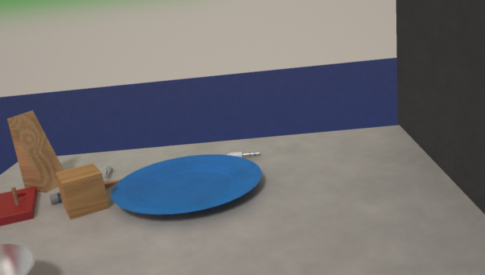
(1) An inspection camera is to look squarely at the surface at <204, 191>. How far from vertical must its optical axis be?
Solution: 0 degrees
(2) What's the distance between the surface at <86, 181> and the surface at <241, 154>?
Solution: 260 mm
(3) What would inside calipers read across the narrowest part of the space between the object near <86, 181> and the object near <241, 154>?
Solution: 212 mm
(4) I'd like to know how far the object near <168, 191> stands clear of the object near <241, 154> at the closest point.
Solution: 20 mm
